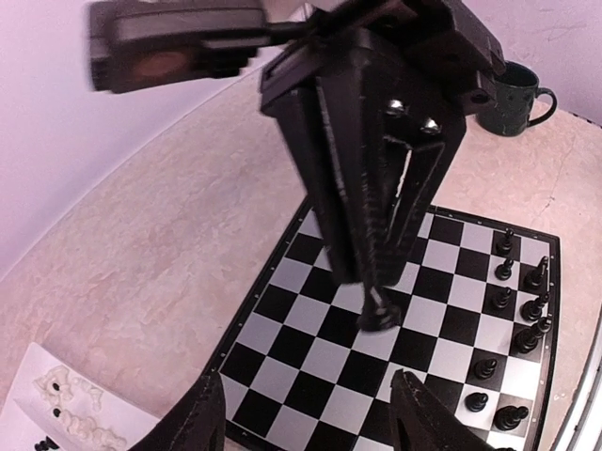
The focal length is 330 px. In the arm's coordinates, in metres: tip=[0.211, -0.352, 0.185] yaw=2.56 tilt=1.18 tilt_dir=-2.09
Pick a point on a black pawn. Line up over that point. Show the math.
Black pawn: at (509, 417)
Going straight down, the gripper lands at: (342, 433)
Gap right in the image ≈ 0.123 m
Gap up in the image ≈ -0.012 m, ignoring height (the point only appears above the landing spot because of the viewpoint)
Image right, in the arm's axes = (cos(yaw), sin(yaw)) = (cos(2.56), sin(2.56)) = (-0.836, 0.549)
Image up, in the arm's axes = (-sin(yaw), cos(yaw)) = (-0.549, -0.836)
Move = gap right × image right + gap up × image up = 0.123 × (-0.836, 0.549) + (-0.012) × (-0.549, -0.836) = (-0.096, 0.078) m
New position = tip + move = (0.211, -0.352) + (-0.096, 0.078) = (0.115, -0.274) m
Distance to move = √((-0.096)² + 0.078²) = 0.124 m
Already lined up (within 0.02 m)? 0.124 ≥ 0.02, so no
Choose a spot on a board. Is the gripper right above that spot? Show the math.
Board: at (306, 378)
Going straight down, the gripper lands at: (342, 433)
Gap right in the image ≈ -0.026 m
Gap up in the image ≈ 0.047 m
Image right, in the arm's axes = (cos(yaw), sin(yaw)) = (cos(2.56), sin(2.56)) = (-0.836, 0.549)
Image up, in the arm's axes = (-sin(yaw), cos(yaw)) = (-0.549, -0.836)
Move = gap right × image right + gap up × image up = -0.026 × (-0.836, 0.549) + 0.047 × (-0.549, -0.836) = (-0.004, -0.054) m
New position = tip + move = (0.211, -0.352) + (-0.004, -0.054) = (0.207, -0.406) m
Distance to move = √((-0.004)² + (-0.054)²) = 0.054 m
Lined up (within 0.02 m)? 0.054 ≥ 0.02, so no
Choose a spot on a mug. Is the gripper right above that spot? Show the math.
Mug: at (506, 116)
Going straight down, the gripper lands at: (342, 433)
Gap right in the image ≈ 0.262 m
Gap up in the image ≈ 0.330 m
Image right, in the arm's axes = (cos(yaw), sin(yaw)) = (cos(2.56), sin(2.56)) = (-0.836, 0.549)
Image up, in the arm's axes = (-sin(yaw), cos(yaw)) = (-0.549, -0.836)
Move = gap right × image right + gap up × image up = 0.262 × (-0.836, 0.549) + 0.330 × (-0.549, -0.836) = (-0.400, -0.132) m
New position = tip + move = (0.211, -0.352) + (-0.400, -0.132) = (-0.189, -0.484) m
Distance to move = √((-0.400)² + (-0.132)²) = 0.421 m
Lined up (within 0.02 m)? 0.421 ≥ 0.02, so no
